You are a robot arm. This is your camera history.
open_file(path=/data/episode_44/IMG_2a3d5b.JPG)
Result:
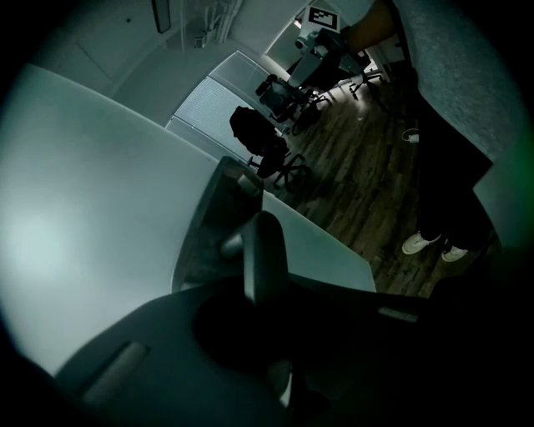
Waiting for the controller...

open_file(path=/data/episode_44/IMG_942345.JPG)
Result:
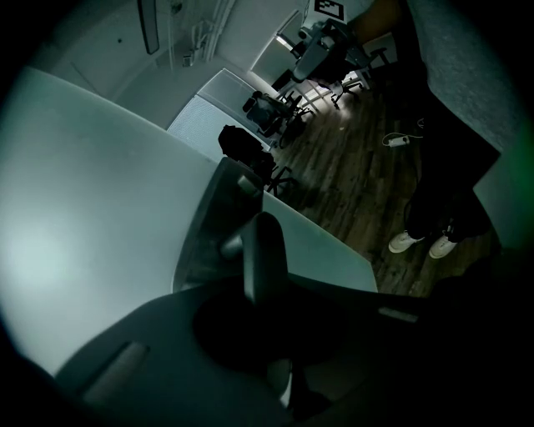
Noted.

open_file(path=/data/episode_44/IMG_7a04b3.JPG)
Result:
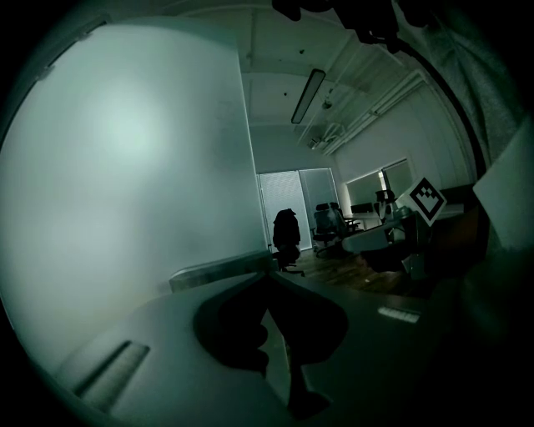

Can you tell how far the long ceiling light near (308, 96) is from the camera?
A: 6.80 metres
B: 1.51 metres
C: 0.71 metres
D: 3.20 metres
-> B
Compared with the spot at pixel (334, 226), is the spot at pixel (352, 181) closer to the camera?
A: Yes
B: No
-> B
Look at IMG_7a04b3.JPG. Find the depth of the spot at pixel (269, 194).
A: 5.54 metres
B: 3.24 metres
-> B
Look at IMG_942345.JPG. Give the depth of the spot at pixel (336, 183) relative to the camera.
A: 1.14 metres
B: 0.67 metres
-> A
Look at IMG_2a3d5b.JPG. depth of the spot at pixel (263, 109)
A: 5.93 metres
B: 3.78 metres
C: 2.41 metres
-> C
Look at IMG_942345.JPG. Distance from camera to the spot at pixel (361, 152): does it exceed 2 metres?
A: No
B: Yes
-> A
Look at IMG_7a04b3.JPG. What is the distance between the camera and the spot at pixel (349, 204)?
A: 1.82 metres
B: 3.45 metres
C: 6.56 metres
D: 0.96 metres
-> B
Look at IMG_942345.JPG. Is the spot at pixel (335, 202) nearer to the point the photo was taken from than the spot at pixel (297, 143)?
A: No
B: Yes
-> B
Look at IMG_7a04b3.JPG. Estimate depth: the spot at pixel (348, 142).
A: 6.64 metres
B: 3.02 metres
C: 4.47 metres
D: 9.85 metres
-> B
